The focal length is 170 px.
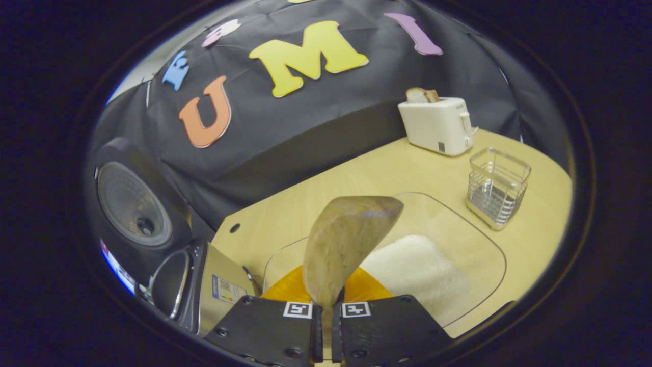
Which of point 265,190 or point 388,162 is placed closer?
point 388,162

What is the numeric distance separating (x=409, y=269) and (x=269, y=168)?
62.3 centimetres

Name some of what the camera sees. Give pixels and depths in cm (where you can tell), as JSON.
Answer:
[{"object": "clear tray", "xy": [473, 239]}, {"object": "white toaster", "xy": [438, 125], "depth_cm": 31.5}, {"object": "wire chopstick holder", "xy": [496, 185]}, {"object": "wooden spoon", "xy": [347, 242], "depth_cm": 7.2}]

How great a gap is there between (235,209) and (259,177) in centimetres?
27.7

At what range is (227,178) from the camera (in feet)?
2.222

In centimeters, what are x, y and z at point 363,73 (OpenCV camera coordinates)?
(13.3, -48.3, 40.6)

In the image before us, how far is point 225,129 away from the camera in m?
0.550

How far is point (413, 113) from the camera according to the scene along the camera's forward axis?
38.4 centimetres

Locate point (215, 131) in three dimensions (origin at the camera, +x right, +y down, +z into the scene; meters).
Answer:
(-0.464, -0.326, 0.555)

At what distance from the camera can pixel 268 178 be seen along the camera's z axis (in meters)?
0.675

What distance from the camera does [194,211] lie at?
2.635ft

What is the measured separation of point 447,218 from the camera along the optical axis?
22.9 cm

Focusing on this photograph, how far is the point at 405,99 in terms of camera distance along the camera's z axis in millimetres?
450

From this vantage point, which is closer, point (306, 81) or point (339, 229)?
point (339, 229)

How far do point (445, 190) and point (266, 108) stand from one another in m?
0.623

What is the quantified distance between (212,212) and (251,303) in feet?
3.167

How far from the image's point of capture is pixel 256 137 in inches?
22.39

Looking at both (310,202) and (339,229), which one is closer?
(339,229)
